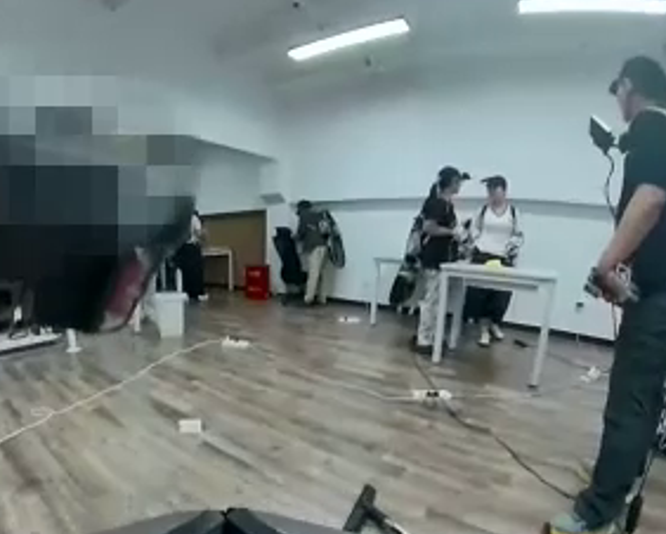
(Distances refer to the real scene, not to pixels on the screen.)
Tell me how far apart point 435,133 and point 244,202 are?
3088 millimetres

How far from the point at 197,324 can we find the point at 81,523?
2833 millimetres

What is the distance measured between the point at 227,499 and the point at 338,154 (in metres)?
4.80

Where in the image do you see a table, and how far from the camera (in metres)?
(504, 272), 2.549 metres

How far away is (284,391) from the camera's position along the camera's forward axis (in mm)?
2046

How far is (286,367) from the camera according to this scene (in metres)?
2.47

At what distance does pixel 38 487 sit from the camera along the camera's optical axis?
0.81m

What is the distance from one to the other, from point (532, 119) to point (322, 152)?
272.0 cm

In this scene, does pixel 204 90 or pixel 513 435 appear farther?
pixel 204 90

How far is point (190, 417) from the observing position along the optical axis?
5.135 ft

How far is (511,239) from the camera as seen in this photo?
342.7 centimetres

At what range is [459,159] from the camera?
14.578ft

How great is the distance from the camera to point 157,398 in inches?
67.07

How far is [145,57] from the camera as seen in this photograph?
3.31 metres

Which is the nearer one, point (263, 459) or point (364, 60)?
point (263, 459)

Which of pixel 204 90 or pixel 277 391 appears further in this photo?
pixel 204 90

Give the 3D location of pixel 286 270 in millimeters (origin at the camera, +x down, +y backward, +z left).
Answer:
(43, -5351, 674)

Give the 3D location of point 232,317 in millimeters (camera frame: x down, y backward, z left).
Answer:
(566, -3947, 1132)
